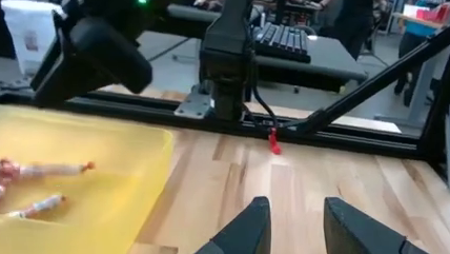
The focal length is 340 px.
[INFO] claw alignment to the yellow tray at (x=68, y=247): Left by 17.3 cm, then down by 11.3 cm
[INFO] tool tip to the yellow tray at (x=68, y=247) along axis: 13.7 cm
